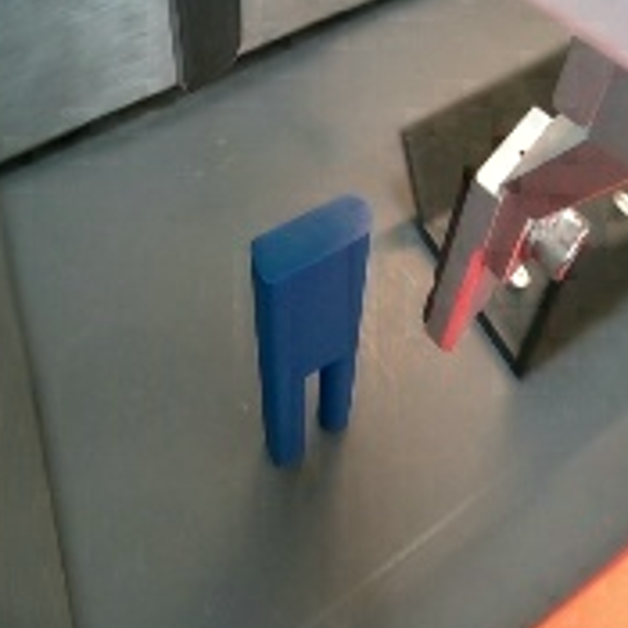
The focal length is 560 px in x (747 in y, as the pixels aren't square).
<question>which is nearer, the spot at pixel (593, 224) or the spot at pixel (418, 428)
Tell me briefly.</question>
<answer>I'd say the spot at pixel (418, 428).</answer>
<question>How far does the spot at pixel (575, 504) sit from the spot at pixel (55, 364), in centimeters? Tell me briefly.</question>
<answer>Roughly 24.1 cm.</answer>
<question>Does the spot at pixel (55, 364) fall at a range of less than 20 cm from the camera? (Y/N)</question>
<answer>N.</answer>
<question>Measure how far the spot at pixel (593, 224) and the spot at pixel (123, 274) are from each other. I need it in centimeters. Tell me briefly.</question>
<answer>Somewhere around 24.9 cm.</answer>
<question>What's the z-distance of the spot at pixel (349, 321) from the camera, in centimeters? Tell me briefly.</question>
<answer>It's roughly 20.2 cm from the lens.</answer>
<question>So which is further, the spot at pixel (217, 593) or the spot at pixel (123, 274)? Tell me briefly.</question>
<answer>The spot at pixel (123, 274) is further.</answer>
